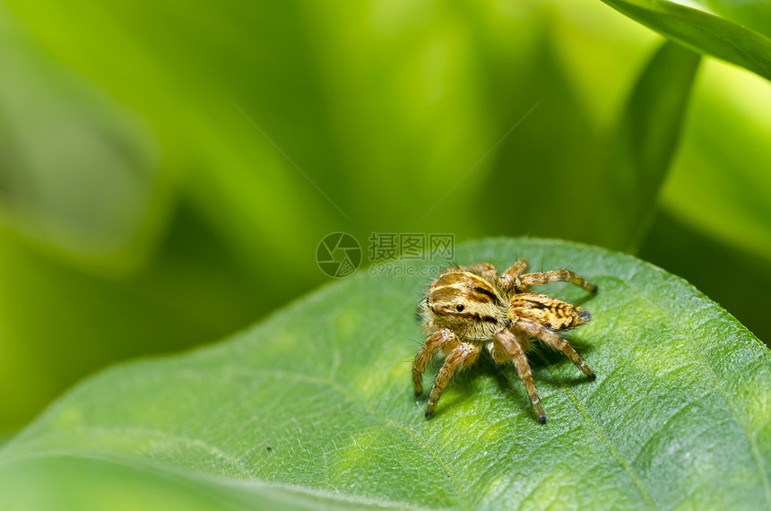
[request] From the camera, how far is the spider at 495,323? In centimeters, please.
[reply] 5.4 cm.
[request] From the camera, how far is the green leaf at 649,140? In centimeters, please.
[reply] 5.8 cm.
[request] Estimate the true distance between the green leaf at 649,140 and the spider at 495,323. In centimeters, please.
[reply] 1.7 cm.
